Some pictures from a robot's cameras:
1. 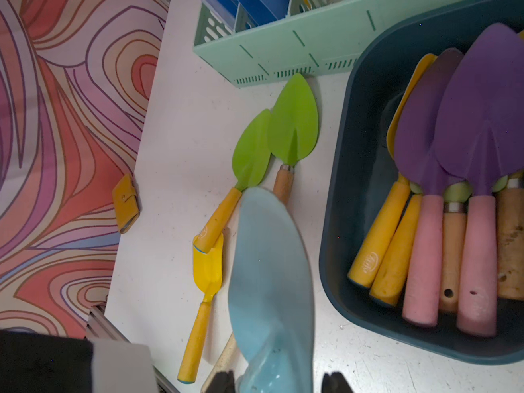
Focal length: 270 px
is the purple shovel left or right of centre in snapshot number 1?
Right
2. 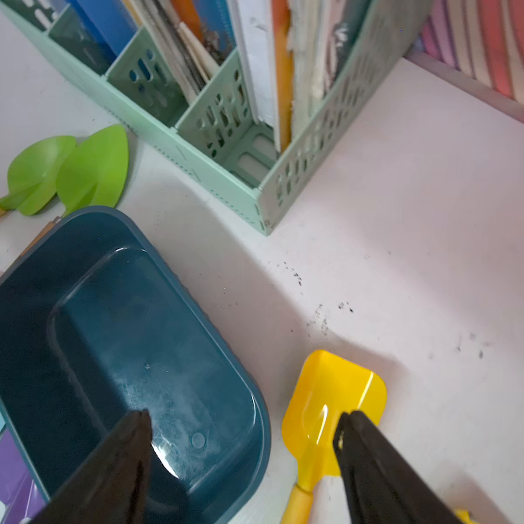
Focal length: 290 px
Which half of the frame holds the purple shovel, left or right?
Left
